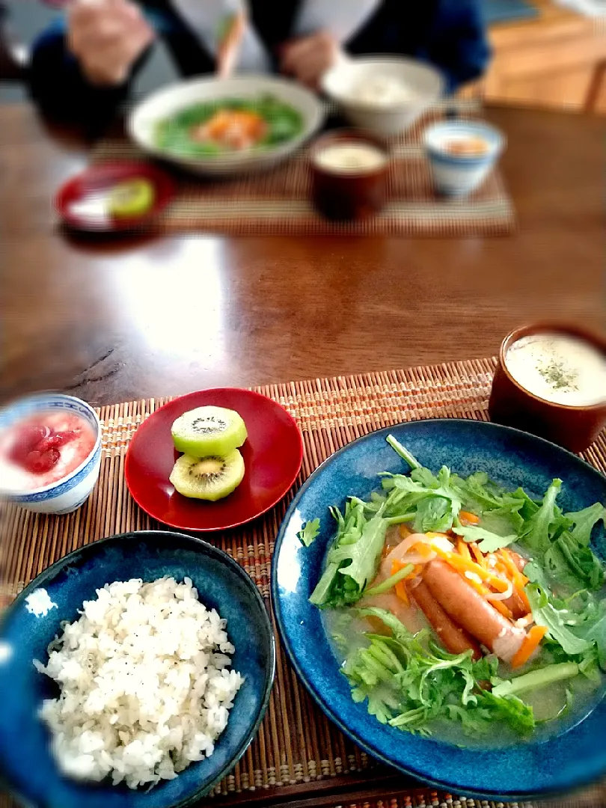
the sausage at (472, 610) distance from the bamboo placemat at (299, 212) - 47.0 centimetres
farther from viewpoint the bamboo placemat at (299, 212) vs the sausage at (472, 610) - The bamboo placemat
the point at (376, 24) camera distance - 110.1 centimetres
